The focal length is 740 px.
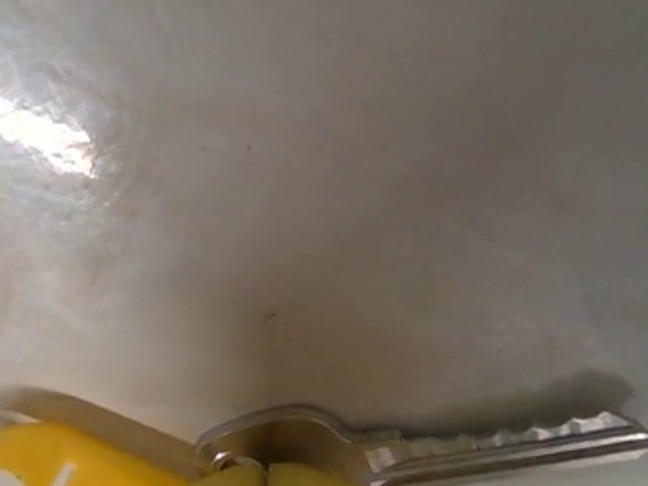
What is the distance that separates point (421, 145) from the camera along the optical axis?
6.8 cm

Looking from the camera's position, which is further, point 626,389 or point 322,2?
point 626,389

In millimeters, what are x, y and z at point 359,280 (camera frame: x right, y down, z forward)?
(4, 4, 78)

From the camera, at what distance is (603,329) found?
0.08 meters

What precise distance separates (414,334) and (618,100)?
1.26 inches

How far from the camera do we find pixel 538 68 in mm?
64

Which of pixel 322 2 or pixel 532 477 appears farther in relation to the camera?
pixel 532 477

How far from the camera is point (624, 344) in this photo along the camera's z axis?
0.08 metres

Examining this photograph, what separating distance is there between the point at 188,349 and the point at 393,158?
1.30 inches

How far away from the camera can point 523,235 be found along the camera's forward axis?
74 mm

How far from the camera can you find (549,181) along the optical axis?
0.07 meters

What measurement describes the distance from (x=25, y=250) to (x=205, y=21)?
0.105 feet

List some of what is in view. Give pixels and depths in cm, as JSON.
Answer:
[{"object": "table", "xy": [226, 47], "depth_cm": 6.2}, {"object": "key", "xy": [414, 456], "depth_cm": 9.3}]

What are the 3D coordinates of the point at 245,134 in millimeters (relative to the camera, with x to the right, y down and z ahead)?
(-7, -10, 67)

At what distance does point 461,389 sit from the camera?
0.287ft

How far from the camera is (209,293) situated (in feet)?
0.26
